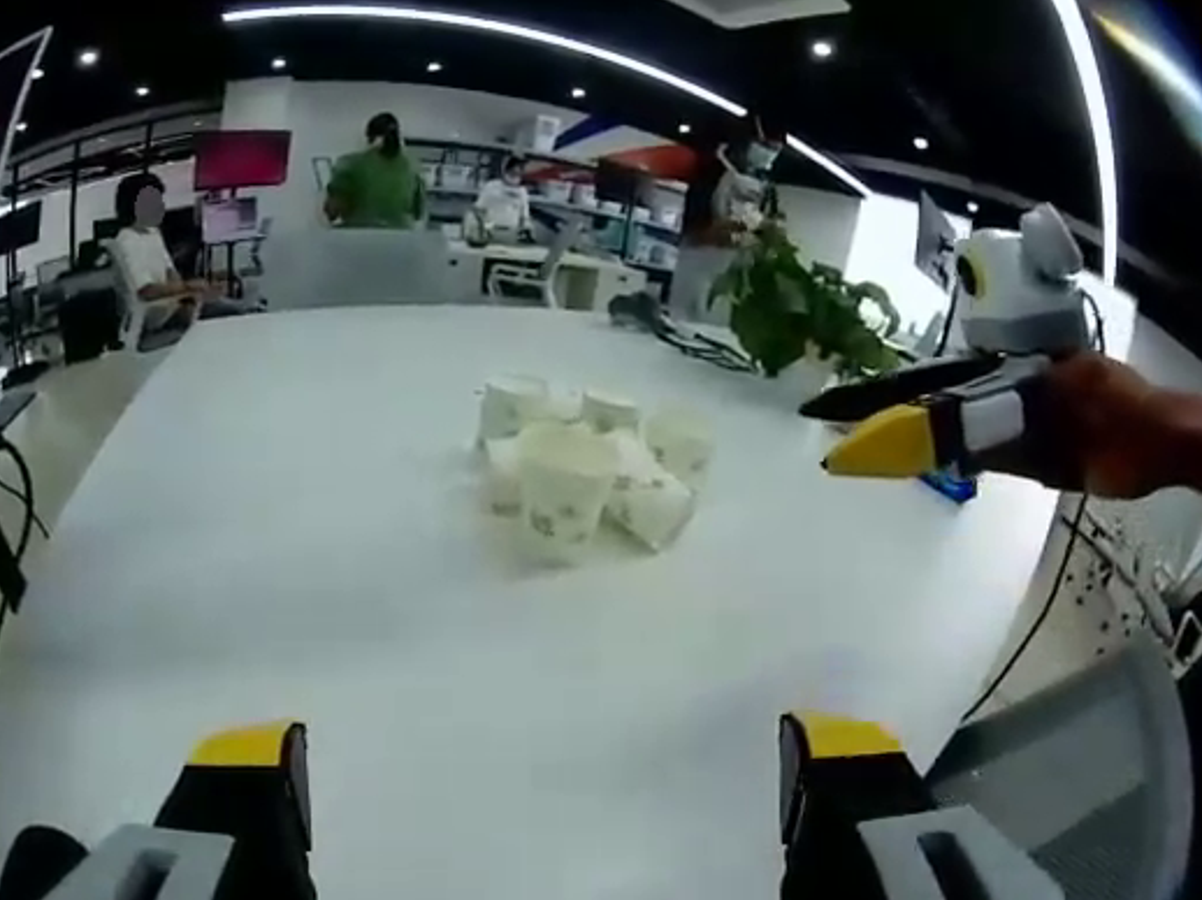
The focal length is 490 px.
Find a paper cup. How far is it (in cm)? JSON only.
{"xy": [565, 462], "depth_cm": 34.2}
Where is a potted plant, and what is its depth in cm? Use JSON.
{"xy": [797, 314], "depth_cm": 70.2}
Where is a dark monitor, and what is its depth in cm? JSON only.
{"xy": [235, 161], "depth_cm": 178.3}
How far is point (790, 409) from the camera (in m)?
0.817
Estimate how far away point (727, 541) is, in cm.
41.6
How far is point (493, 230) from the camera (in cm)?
369.8
